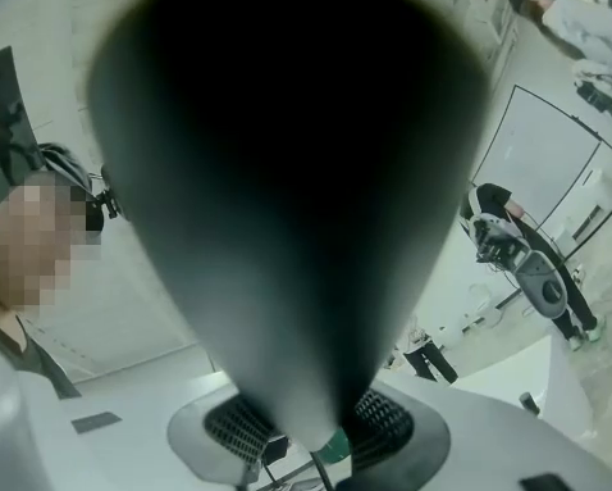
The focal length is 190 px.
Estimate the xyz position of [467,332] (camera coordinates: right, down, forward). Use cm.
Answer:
(347.4, 178.4, 311.0)

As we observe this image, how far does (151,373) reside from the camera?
7.669 ft

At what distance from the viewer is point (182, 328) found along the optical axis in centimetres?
255.4

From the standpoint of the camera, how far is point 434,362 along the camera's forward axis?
1.93 metres

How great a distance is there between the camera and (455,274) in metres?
3.42

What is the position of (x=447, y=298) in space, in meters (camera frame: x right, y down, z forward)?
(3.148, 1.105, 3.590)

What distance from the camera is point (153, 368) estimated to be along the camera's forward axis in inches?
94.78

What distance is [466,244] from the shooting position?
124.12 inches

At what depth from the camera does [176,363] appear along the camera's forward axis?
102.67 inches

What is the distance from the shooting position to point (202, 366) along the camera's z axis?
8.934 feet

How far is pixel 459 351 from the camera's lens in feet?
8.84
